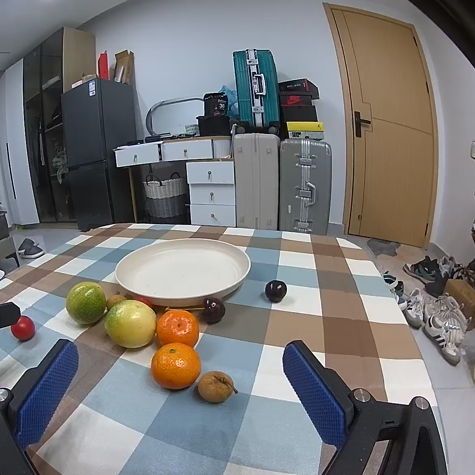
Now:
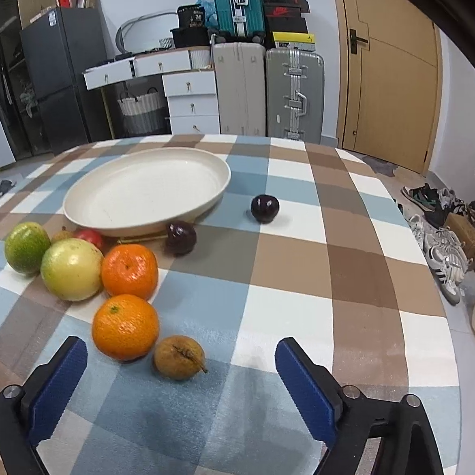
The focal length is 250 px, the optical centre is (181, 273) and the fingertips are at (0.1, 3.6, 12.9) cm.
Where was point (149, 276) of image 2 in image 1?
[194, 333]
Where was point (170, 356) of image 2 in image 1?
[212, 382]
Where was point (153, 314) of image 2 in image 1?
[198, 357]
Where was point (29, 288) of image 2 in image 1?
[84, 335]
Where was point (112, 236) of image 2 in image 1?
[159, 305]
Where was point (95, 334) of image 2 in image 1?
[156, 367]
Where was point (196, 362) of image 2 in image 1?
[229, 387]
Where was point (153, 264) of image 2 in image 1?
[197, 325]
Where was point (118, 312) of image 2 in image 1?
[176, 352]
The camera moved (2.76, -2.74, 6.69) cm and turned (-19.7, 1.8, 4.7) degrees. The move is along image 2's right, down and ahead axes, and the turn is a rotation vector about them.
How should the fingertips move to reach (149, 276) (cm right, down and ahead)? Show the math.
In image 1: (194, 333)
Lens distortion: small
With the camera's turn undone = (194, 333) rotated by (19.7, -1.8, -4.7) degrees = (187, 245)
Disparity in x = 187 - 149 = 38 px
Pixels from centre = 187 - 181 = 6 px
Depth = (focal length × move right - pixels from centre × move ahead) / disparity = (250 × 2.76 - 6 × 6.69) / 38 = (690 - 40.14) / 38 = 649.86 / 38 = 17.1 cm
Right of the camera = (x - centre x) × depth / focal length = (149 - 181) × 17.1 / 250 = -2.2 cm
Down from the camera = (y - centre y) × depth / focal length = (276 - 273) × 17.1 / 250 = 0.2 cm
From the fingertips = (right, down, depth) - fingertips = (-2.2, 0.2, 17.1) - (0.1, 3.6, 12.9) = (-2.3, -3.4, 4.2) cm
Is that point where the fingertips would close? no
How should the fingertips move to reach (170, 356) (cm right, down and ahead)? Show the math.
In image 1: (212, 382)
Lens distortion: too large to triangulate
Depth by eye ≈ 12.9 cm
Right of the camera ≈ -0.6 cm
Down from the camera ≈ 4.5 cm
From the fingertips = (right, down, depth) - fingertips = (-0.6, 4.5, 12.9) - (0.1, 3.6, 12.9) = (-0.7, 0.9, 0.0) cm
Is that point where the fingertips would close? yes
